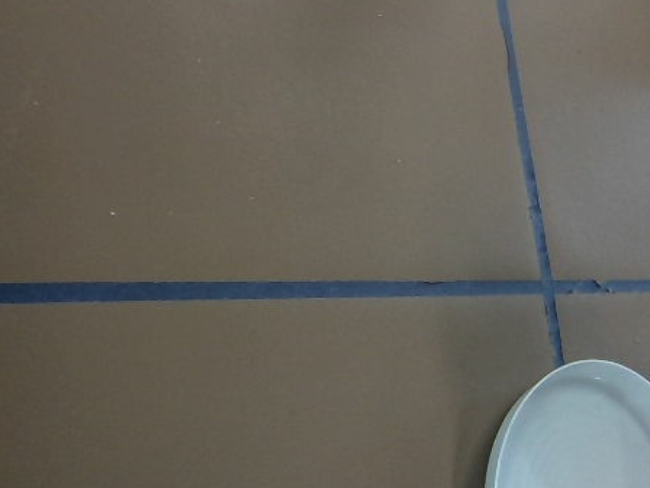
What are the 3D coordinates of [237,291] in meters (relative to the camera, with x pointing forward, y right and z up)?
(0.365, -0.048, -0.026)

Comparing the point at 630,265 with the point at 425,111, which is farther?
the point at 630,265

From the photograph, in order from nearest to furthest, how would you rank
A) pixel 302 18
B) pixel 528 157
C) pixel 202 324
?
pixel 202 324 → pixel 302 18 → pixel 528 157

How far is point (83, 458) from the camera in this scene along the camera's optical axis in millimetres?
312

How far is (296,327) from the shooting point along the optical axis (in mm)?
376

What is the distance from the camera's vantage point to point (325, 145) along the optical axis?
41.3 centimetres

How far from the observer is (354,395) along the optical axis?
383mm

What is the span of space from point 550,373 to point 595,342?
0.246ft

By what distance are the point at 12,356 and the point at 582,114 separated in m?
0.433

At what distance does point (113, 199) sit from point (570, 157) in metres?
0.337

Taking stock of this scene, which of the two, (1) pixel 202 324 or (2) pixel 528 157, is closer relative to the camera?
(1) pixel 202 324

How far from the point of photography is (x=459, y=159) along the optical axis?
45.9cm

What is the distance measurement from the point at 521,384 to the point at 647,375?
0.122 m

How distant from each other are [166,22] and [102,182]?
103 millimetres

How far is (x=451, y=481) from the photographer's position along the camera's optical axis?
1.314 feet

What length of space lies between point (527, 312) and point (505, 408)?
0.222 ft

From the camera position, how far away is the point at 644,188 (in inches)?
21.31

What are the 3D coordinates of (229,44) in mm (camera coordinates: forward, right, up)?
(398, -55, 116)

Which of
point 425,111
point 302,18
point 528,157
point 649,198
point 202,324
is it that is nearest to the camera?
point 202,324

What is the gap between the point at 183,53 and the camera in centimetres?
38.3

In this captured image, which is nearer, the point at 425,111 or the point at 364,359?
the point at 364,359

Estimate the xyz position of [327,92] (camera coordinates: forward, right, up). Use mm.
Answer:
(422, 1, 94)

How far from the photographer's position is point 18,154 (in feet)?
1.081
